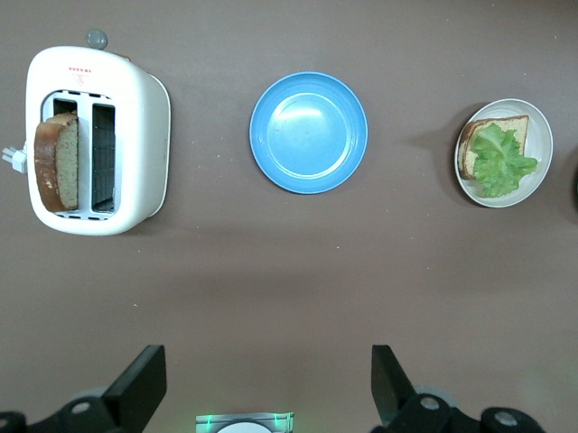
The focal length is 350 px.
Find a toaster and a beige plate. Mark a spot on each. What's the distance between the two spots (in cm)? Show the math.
Toaster: pixel (135, 135), depth ≈ 42.0 cm
Beige plate: pixel (539, 135), depth ≈ 65.0 cm
Difference in the image plane ≈ 65.5 cm
Depth difference = 65.0 − 42.0 = 23.0 cm
Straight-line distance = √(difference in the image plane² + depth difference²) = √(65.5² + 23.0²) = 69.4 cm
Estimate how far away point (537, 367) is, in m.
0.785
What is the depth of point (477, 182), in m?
0.650
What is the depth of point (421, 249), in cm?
68.3
